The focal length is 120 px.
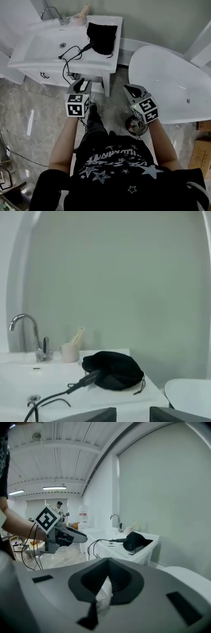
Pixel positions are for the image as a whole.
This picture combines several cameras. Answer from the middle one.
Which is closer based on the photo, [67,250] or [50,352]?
[50,352]

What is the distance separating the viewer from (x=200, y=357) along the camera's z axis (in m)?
0.806

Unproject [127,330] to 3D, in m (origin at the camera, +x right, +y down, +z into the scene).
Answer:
(0.149, 0.093, 0.817)

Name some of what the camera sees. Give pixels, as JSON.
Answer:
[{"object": "bag", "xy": [112, 369]}]

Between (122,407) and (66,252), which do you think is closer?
(122,407)

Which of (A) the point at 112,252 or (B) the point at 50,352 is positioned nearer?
(B) the point at 50,352

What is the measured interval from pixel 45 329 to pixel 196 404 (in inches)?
41.04

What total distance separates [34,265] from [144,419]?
1064 millimetres

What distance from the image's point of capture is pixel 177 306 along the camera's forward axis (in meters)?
0.838

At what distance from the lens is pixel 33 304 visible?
32.36 inches

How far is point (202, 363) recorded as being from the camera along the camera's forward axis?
80.1 cm

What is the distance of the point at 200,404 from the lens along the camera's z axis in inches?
15.87

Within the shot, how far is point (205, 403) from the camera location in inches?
16.02

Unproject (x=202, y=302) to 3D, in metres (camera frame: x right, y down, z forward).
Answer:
(0.805, -0.167, 0.846)

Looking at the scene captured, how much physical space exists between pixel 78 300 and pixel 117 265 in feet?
1.173

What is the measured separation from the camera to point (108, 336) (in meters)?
0.812

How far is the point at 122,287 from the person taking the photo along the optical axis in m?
0.840

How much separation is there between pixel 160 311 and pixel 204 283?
0.518 meters
